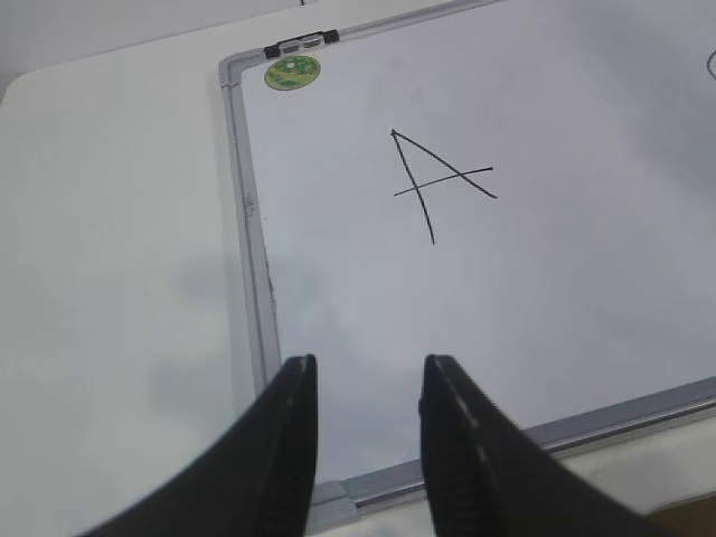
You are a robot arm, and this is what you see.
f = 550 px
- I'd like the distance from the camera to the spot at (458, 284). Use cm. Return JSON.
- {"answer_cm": 38.7}
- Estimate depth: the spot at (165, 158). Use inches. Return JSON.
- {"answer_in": 19.7}
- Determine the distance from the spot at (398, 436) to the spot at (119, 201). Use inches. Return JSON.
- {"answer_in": 12.2}
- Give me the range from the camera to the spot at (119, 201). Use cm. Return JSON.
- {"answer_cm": 47.0}
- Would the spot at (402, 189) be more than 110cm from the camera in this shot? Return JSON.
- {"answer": false}
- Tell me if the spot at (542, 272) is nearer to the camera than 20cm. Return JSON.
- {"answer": false}
